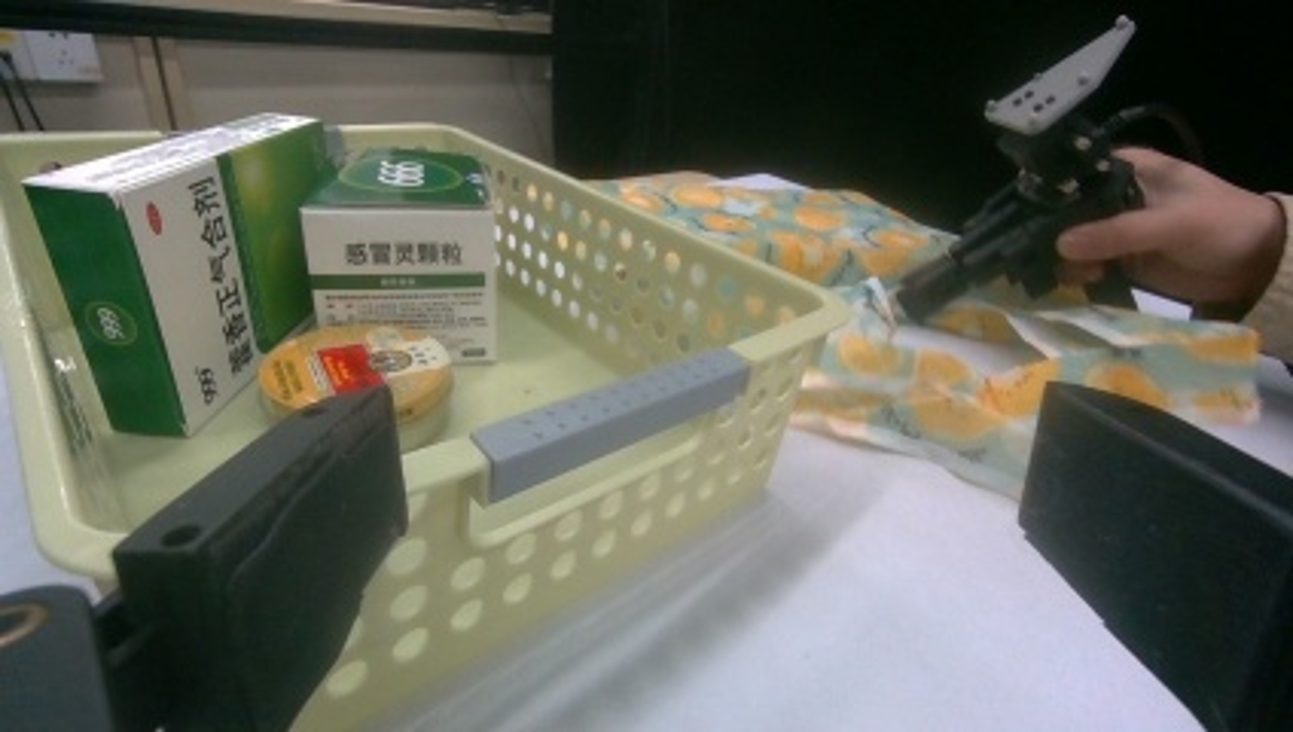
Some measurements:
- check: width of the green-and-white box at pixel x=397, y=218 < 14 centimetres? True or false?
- true
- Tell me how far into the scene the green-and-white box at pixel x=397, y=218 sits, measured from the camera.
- 10.6 inches
